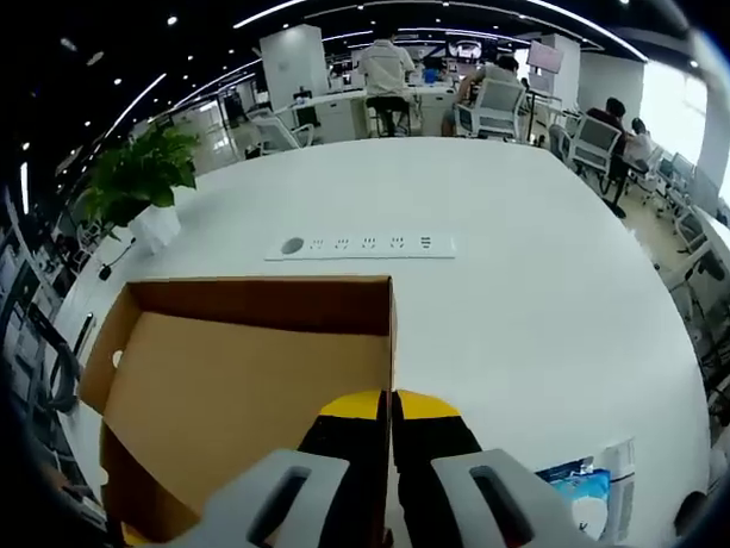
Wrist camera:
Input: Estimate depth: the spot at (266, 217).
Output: 49.0 centimetres
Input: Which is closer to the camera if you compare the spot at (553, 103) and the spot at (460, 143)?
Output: the spot at (460, 143)
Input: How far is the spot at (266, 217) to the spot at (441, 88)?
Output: 285.5 centimetres
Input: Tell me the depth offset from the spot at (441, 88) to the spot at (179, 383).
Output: -205.8 centimetres
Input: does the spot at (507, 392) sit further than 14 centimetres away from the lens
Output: yes
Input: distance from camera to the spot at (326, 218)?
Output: 44.4 centimetres
